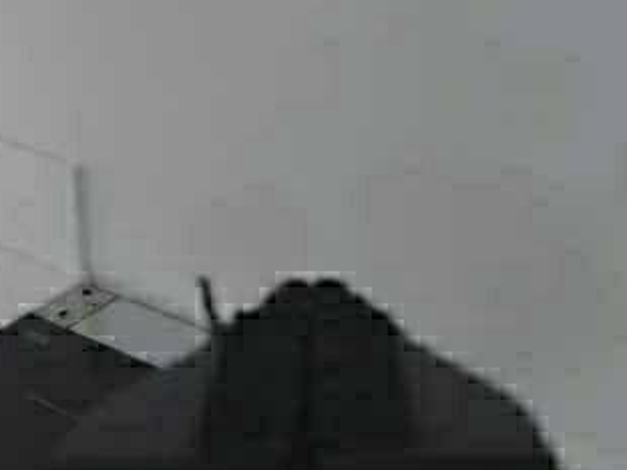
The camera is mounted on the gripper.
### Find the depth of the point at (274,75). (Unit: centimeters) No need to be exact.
86 centimeters

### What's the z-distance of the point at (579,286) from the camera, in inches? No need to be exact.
31 inches

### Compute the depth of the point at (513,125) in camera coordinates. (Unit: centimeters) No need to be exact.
76 centimeters

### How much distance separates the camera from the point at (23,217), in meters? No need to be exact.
1.06 meters

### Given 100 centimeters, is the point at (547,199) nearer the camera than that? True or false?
True

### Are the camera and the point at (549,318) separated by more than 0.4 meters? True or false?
True

